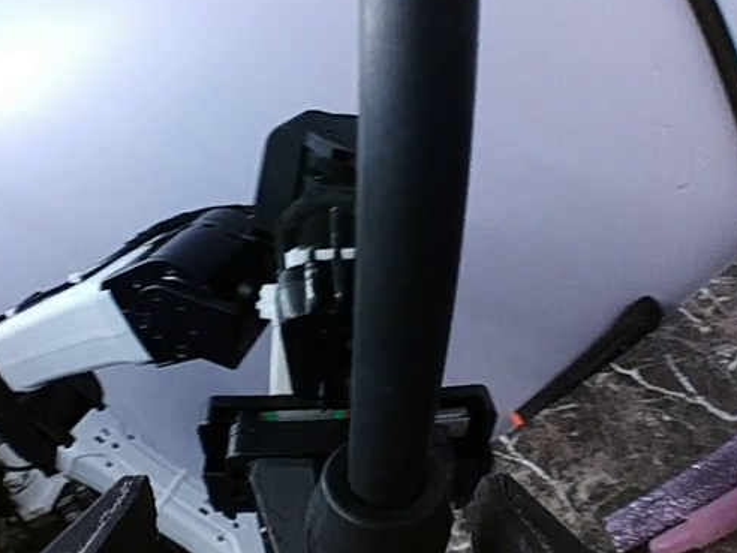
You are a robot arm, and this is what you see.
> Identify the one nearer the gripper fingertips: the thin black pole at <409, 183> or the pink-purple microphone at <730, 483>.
thin black pole
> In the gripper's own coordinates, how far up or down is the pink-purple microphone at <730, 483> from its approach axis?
down by 20.8 cm
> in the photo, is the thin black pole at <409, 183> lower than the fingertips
no
